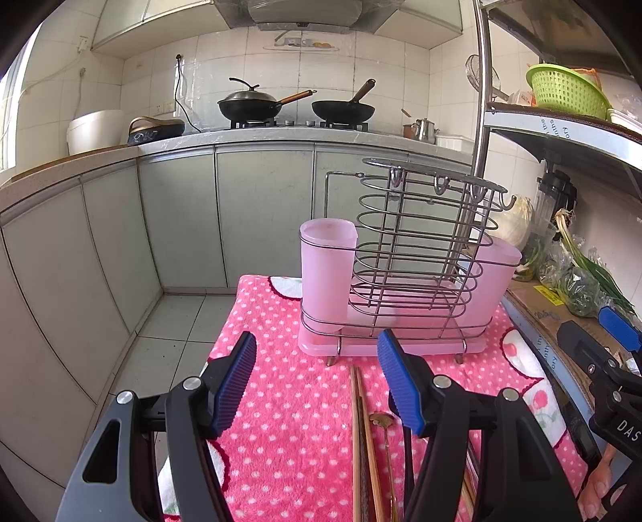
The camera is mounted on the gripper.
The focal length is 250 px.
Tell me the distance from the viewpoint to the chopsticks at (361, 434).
21.0 centimeters
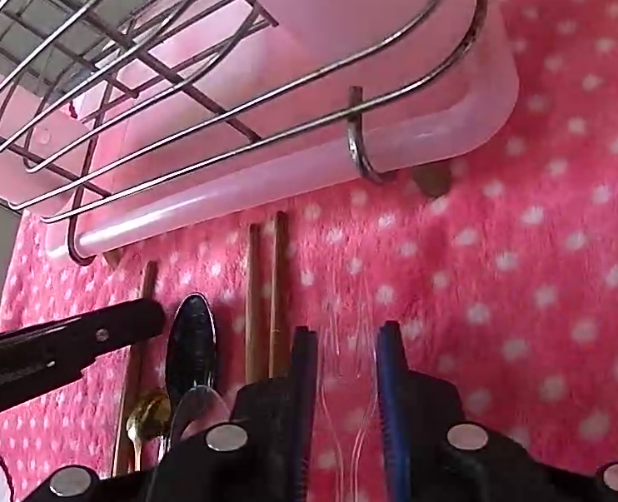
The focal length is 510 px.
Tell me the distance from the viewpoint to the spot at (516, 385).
13.5 centimeters
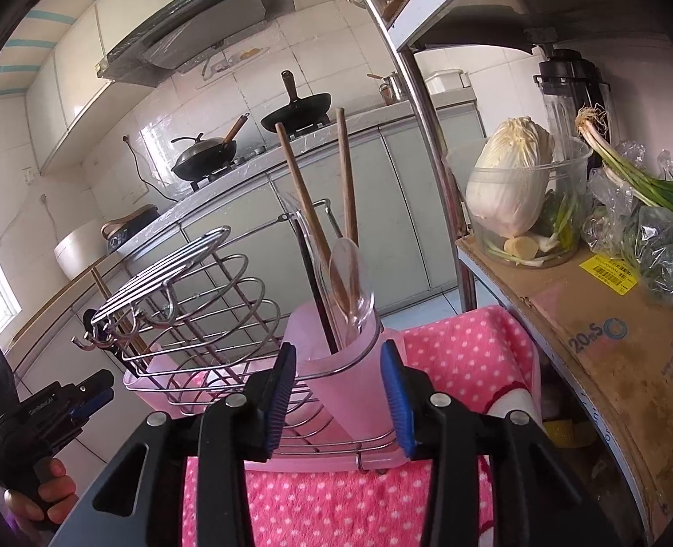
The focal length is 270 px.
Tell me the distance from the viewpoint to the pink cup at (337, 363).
13.9 centimeters
